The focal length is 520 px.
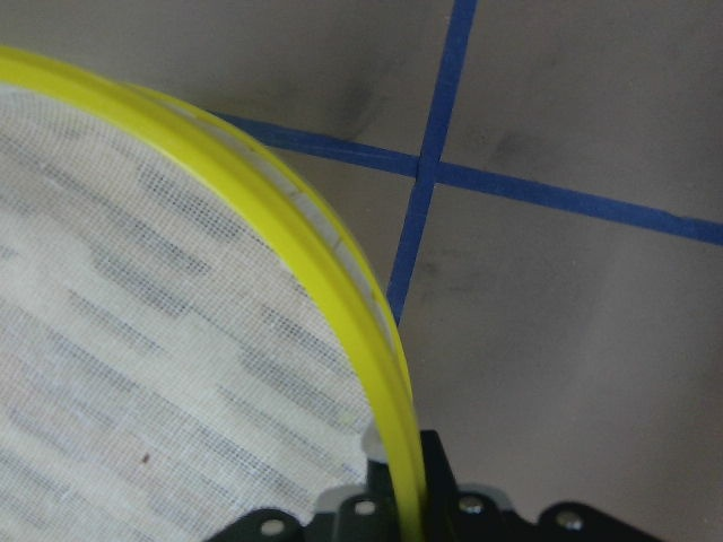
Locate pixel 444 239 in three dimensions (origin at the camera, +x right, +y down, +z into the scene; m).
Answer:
(0.037, -0.014, 0.256)

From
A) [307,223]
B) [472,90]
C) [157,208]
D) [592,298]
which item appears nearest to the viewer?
[307,223]

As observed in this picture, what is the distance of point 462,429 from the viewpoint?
283 mm

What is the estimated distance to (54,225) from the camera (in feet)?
0.45

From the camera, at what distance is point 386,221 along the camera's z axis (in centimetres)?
25.5

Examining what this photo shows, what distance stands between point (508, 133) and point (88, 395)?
198 mm

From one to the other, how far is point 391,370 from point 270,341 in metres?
0.04

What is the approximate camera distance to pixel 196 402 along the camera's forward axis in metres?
0.15

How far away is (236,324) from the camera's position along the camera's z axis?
0.466 feet

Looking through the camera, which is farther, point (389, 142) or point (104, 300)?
point (389, 142)

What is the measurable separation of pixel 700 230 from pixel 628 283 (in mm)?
41

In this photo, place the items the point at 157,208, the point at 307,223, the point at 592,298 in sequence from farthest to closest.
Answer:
the point at 592,298
the point at 157,208
the point at 307,223

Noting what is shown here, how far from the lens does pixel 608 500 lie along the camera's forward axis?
0.952ft

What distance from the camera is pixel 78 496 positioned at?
156 millimetres

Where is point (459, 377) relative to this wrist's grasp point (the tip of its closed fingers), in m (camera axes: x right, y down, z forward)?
(0.037, -0.002, 0.115)

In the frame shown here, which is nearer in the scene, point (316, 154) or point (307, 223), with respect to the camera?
point (307, 223)

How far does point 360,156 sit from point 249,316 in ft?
0.42

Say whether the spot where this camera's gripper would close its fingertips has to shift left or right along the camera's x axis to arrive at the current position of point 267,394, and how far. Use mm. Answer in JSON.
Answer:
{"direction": "left", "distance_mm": 39}

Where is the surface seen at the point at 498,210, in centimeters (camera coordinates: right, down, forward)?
(6.3, -2.7, 25.1)

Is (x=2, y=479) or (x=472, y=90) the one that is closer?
(x=2, y=479)

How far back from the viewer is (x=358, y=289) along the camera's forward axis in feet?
0.38

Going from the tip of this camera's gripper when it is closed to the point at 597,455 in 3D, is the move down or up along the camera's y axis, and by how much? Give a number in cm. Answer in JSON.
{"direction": "down", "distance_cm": 4.2}

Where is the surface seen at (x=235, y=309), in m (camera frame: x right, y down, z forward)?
(-0.036, 0.011, 0.141)

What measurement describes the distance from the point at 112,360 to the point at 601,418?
0.24 meters

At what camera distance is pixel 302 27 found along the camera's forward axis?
0.767 ft

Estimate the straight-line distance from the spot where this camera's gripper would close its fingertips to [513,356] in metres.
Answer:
0.13

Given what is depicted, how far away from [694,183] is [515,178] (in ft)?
0.27
